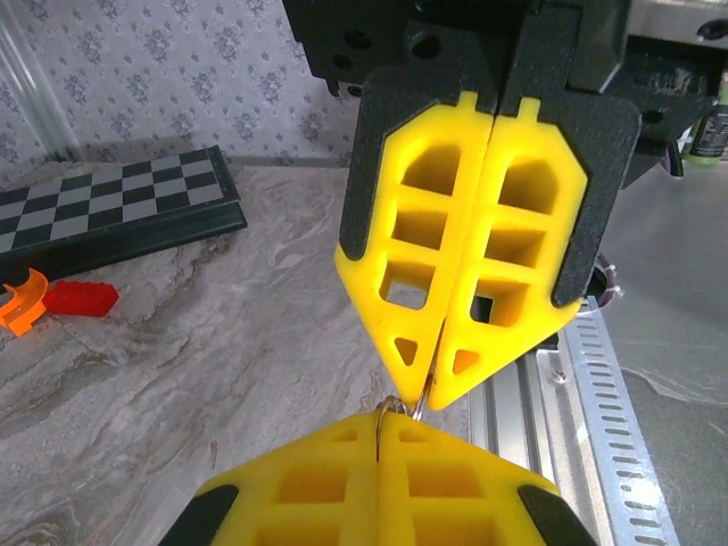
I'm trying to tell which is farther from the camera, the point at (440, 485) or the point at (126, 284).
Answer:
point at (126, 284)
How far from the camera would you say the point at (314, 481) is (m)? No need to be exact. Just the number.
Answer:
0.07
Quick one: the point at (51, 197) or the point at (653, 509), which is farther out from the camera?
Answer:
point at (51, 197)
distance from camera to the point at (496, 399) (m)? No need to be exact. Just the number.
Answer:
0.37
